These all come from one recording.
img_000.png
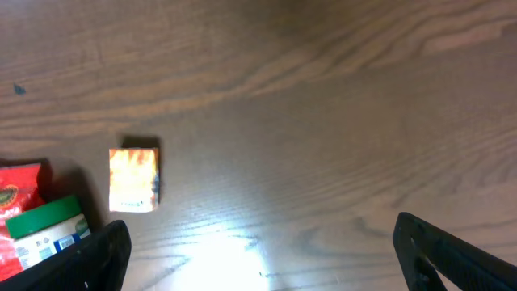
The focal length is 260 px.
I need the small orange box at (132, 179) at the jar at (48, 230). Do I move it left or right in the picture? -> left
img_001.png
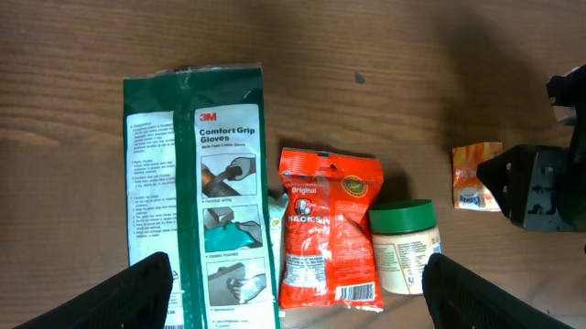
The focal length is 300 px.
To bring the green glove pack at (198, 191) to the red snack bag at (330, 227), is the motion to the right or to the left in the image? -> right
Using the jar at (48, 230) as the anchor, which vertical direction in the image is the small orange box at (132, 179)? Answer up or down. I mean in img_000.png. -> up
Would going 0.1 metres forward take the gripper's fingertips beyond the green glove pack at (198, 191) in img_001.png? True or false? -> false
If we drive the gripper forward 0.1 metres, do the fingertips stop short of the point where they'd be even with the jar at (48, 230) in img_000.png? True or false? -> true
